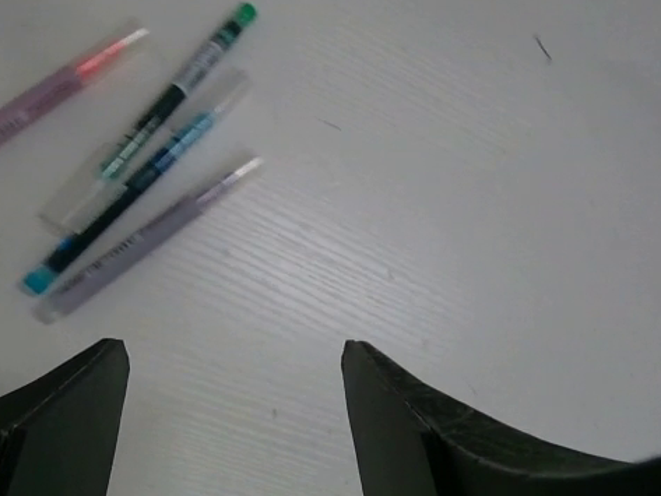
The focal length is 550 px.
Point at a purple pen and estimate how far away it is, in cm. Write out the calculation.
Position in the image: (97, 275)
Endpoints: (39, 318), (245, 162)
Span in the image = √((245 − 39)² + (318 − 162)²) = 258 px
Physical span ≈ 11.8 cm
Depth = focal length × physical span ÷ span in the image = 550 × 11.8 ÷ 258 = 25.2 cm
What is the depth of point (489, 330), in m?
0.298
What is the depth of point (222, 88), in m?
0.264
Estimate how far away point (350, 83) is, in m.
0.285
